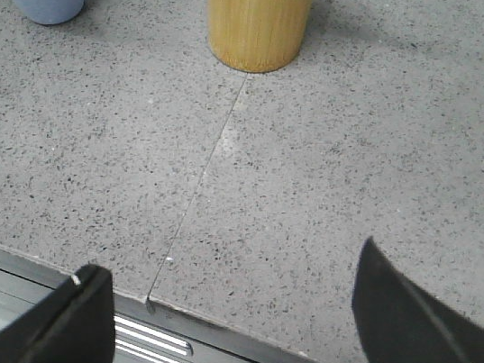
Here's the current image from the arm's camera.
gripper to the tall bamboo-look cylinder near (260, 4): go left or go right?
Right, as far as I can tell.
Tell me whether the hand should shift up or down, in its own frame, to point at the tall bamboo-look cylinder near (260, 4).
It's up.
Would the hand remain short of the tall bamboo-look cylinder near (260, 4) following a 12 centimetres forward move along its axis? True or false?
true
